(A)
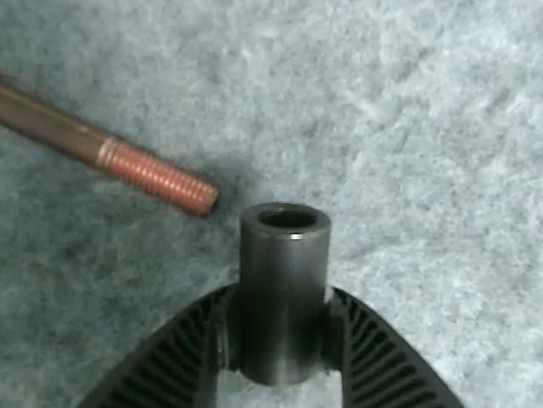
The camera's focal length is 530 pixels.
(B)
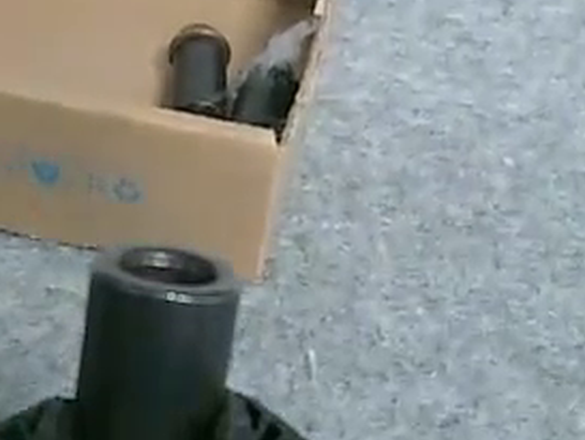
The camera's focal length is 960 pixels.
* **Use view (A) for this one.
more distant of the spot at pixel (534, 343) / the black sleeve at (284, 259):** spot at pixel (534, 343)
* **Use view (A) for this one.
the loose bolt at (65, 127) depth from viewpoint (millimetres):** 132
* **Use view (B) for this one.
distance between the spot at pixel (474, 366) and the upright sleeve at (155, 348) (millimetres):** 153
